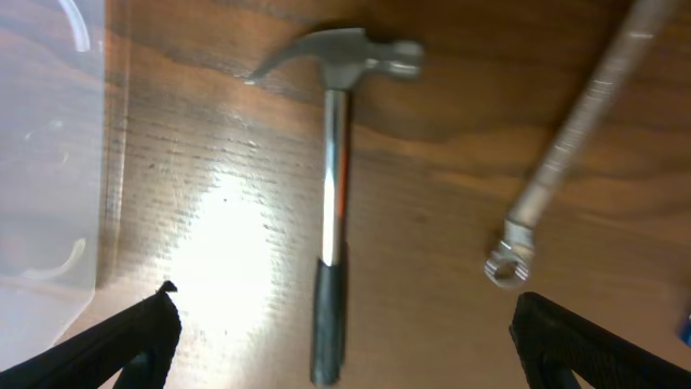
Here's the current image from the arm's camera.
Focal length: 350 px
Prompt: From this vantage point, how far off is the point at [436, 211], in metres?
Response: Approximately 0.170 metres.

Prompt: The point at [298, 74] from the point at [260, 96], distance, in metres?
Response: Approximately 0.019 metres.

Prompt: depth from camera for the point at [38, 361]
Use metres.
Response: Approximately 0.062 metres.

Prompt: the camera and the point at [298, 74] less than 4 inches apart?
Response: Nope.

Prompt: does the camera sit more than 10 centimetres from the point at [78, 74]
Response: Yep.

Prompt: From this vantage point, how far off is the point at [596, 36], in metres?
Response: Approximately 0.143 metres.

